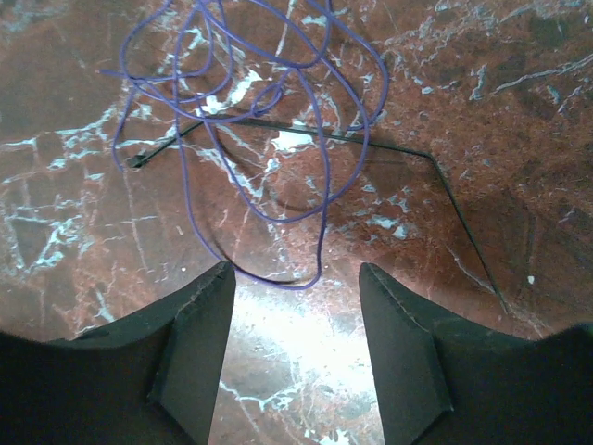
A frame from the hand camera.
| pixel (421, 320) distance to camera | 3.3 inches |
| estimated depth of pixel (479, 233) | 6.2 inches |
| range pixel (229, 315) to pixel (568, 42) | 6.6 inches |
